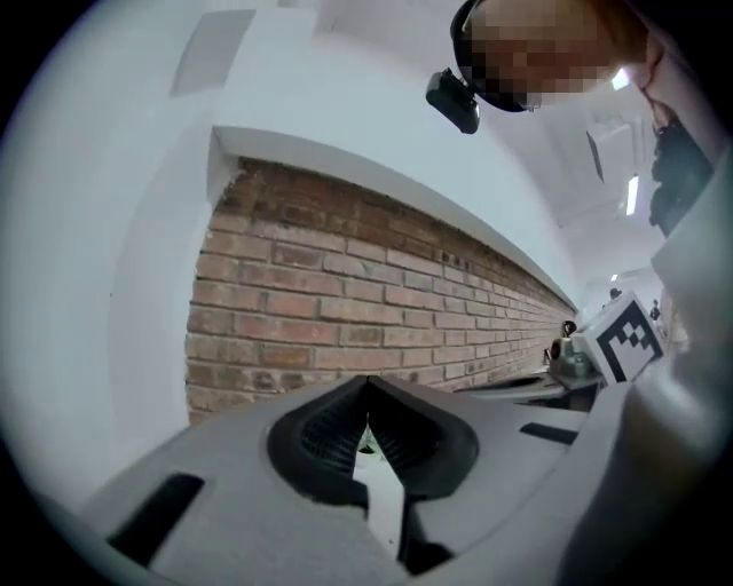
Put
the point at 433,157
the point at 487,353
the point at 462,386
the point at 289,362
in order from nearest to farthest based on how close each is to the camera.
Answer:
1. the point at 289,362
2. the point at 433,157
3. the point at 462,386
4. the point at 487,353

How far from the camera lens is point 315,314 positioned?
392 mm

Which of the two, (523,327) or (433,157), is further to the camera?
(523,327)

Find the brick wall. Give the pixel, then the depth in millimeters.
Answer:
[344,309], 421 millimeters

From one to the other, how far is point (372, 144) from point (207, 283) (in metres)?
0.504

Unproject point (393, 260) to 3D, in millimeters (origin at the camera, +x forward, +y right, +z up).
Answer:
(508, 81, 93)

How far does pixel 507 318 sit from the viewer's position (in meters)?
0.759

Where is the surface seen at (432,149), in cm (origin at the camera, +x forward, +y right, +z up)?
(45.4, 21.7, 46.8)

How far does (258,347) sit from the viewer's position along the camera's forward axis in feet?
1.078

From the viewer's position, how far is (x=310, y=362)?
36.8cm

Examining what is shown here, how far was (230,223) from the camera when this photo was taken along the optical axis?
338 mm

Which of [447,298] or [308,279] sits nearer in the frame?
[308,279]

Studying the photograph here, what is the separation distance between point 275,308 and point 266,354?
103mm

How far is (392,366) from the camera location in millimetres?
448

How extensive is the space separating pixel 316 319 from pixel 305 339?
2.03 inches

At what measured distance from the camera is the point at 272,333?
1.132 ft

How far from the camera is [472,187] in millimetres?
517

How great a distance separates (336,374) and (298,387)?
0.302 feet
